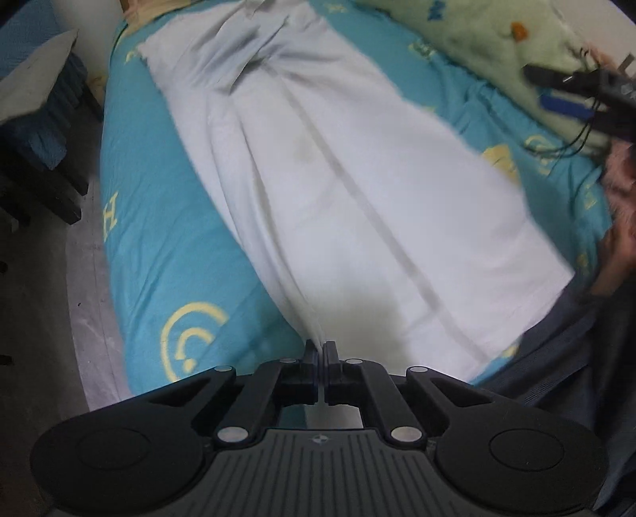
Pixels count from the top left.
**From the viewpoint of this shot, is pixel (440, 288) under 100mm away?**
No

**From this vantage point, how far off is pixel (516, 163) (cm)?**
32.5cm or so.

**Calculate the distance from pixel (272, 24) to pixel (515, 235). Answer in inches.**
About 16.1in apart.

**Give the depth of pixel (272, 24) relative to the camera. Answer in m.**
The camera is 0.298m from pixel (272, 24).

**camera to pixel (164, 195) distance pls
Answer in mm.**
It's about 262mm away.

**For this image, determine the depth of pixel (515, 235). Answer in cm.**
It's 24.3cm away.

